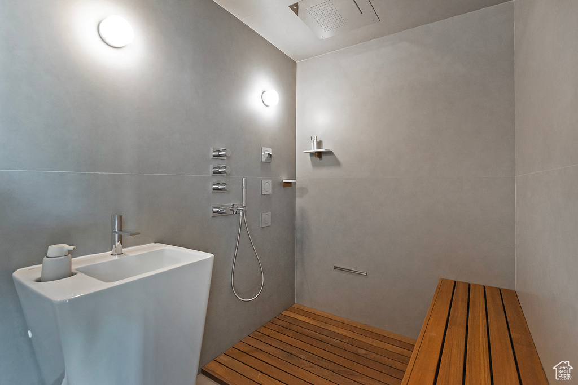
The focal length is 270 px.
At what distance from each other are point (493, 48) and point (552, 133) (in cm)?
113

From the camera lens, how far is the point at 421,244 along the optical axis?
195cm

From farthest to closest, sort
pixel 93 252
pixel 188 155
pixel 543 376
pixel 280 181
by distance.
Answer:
pixel 280 181 → pixel 188 155 → pixel 93 252 → pixel 543 376

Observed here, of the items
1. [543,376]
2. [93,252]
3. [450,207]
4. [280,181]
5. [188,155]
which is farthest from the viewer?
[280,181]

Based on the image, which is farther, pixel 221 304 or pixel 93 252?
pixel 221 304

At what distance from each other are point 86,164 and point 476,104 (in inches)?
86.7

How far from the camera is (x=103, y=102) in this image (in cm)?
120

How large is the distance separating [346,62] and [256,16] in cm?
81

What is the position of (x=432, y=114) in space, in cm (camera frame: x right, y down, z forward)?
(100, -55, 190)

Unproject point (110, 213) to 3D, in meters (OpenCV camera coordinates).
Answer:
(-0.80, 0.10, 1.22)

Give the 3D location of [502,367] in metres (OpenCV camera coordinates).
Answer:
(0.73, 0.60, 0.94)

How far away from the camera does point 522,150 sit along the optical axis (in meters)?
1.44

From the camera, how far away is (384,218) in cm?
209

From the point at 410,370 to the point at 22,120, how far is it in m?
1.63

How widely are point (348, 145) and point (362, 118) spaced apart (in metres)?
0.23

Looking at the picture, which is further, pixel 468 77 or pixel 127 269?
pixel 468 77

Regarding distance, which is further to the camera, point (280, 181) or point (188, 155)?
point (280, 181)

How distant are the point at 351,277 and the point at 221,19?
2.11 meters

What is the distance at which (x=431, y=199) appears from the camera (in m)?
1.92

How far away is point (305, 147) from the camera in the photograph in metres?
2.46

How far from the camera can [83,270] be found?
104 cm

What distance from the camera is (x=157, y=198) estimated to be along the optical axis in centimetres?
142

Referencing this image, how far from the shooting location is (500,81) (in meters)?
1.69
